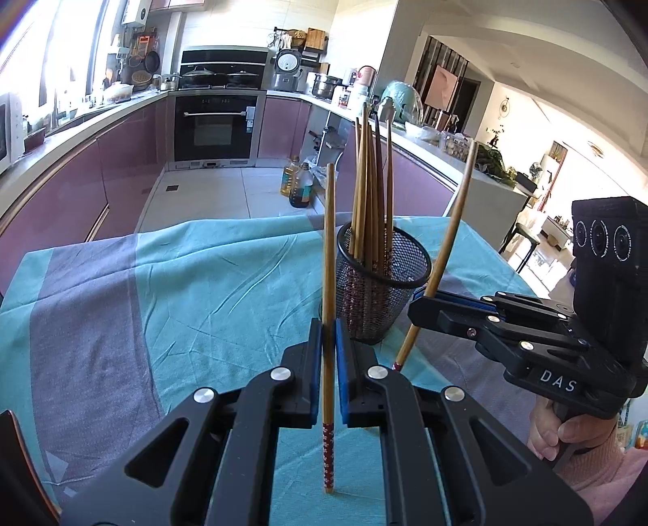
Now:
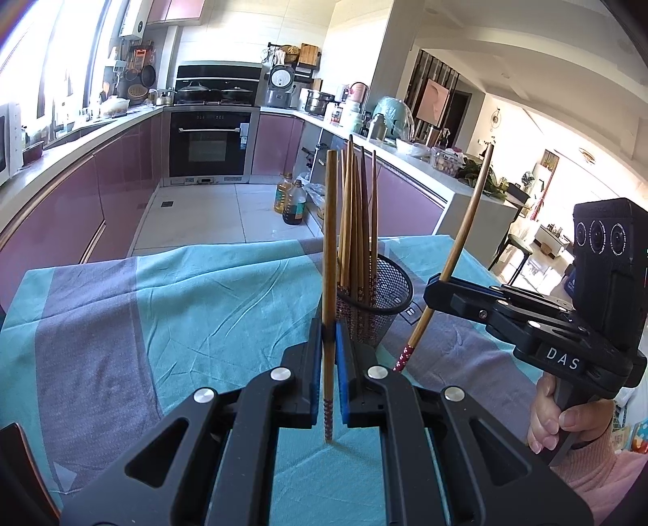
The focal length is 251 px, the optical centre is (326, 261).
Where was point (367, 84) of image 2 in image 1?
[376, 68]
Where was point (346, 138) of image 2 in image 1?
[354, 120]
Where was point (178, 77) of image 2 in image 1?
[183, 62]
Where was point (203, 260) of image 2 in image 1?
[207, 235]
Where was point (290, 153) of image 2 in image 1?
[297, 136]
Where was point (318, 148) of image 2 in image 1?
[326, 131]
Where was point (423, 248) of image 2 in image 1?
[434, 229]
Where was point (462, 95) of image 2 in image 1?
[471, 82]
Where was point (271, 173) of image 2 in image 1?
[278, 157]
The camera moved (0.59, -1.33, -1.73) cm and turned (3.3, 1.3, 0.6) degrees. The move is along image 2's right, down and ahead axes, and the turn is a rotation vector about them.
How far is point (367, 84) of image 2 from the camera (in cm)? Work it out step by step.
Match in image 1: (376, 68)
Lens distortion: too large to triangulate
Estimated depth ~ 148.1 cm
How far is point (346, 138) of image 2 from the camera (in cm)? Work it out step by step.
Match in image 1: (354, 120)
Lens distortion: too large to triangulate
Estimated depth ~ 124.6 cm
